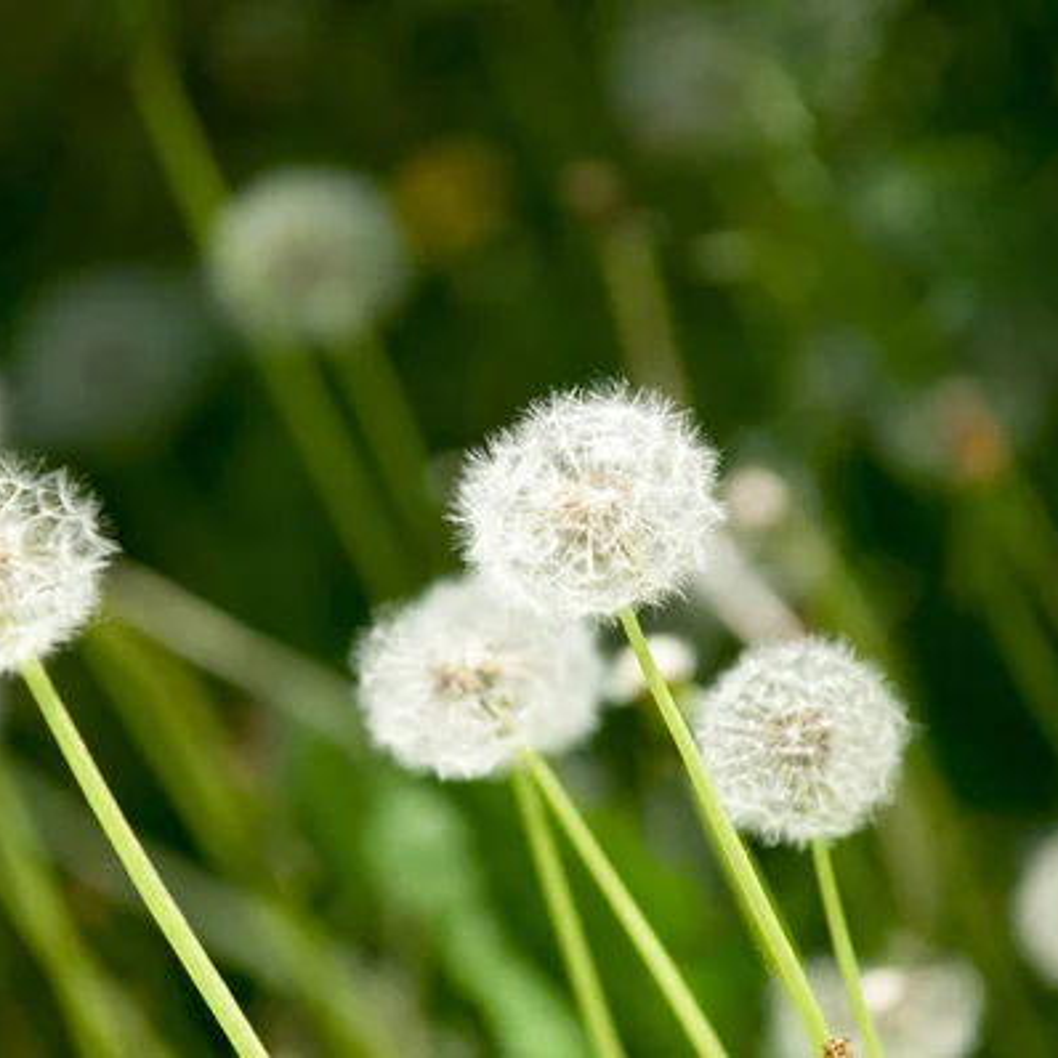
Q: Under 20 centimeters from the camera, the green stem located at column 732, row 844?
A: no
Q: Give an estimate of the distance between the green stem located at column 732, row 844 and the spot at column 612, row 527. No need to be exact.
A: 5 centimeters
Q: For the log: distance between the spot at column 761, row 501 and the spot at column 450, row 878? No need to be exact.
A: 11 centimeters
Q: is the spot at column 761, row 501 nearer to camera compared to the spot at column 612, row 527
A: no
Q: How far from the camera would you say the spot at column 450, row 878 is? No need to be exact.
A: 72 centimeters
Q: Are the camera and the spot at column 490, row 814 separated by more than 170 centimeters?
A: no
